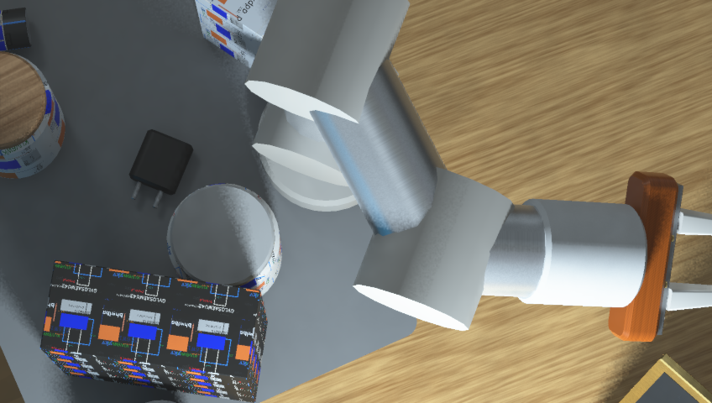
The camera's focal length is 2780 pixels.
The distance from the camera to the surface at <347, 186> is 2.24 m.
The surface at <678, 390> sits 2.05 m from the camera.
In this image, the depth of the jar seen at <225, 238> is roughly 2.15 m.
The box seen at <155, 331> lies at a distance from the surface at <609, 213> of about 0.35 m.
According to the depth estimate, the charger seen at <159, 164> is 2.26 m from the camera.
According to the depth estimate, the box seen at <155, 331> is 2.05 m from the camera.
